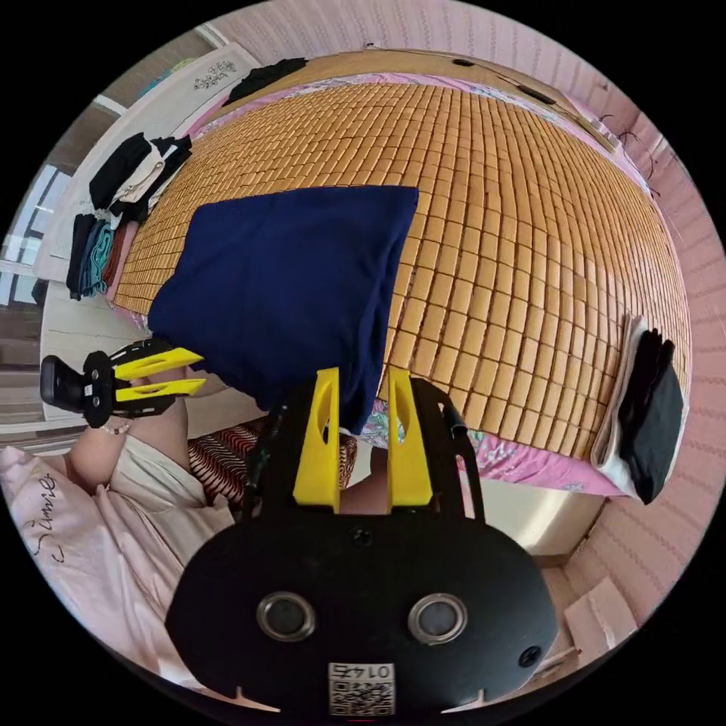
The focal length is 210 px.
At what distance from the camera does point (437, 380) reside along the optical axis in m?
0.215

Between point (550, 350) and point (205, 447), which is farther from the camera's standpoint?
point (205, 447)

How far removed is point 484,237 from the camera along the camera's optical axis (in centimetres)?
20.2

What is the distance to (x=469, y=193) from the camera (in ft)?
0.674

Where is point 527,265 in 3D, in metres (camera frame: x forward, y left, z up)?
(0.192, -0.195, 0.127)

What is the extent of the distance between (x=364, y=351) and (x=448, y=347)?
8.7 centimetres

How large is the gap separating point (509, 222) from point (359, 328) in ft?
0.786

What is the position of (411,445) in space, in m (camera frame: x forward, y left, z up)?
(0.075, -0.018, -0.027)

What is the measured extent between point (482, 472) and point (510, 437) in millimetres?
56

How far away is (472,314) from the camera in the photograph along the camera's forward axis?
0.207m

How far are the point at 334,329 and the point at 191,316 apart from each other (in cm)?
27.4

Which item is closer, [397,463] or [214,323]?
[397,463]

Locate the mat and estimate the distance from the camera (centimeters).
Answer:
(499, 227), 19.8 centimeters

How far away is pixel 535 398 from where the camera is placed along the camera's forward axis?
0.191 m

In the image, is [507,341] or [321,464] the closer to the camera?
[321,464]

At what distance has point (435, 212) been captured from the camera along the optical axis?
214mm

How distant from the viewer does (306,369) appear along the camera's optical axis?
23.4 centimetres

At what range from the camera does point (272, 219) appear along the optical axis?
10.03 inches
